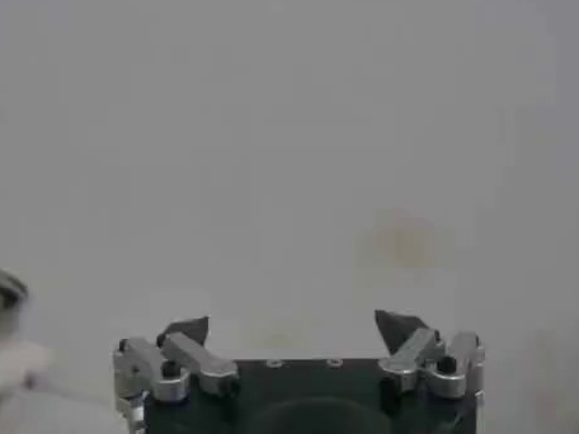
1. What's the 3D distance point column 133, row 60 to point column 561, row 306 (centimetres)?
I get 70.4 cm.
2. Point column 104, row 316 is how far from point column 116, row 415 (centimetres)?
My estimate is 14.3 cm.
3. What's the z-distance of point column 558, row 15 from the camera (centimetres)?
Its depth is about 56.3 cm.
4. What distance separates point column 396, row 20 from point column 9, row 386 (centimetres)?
Roughly 59.8 cm.
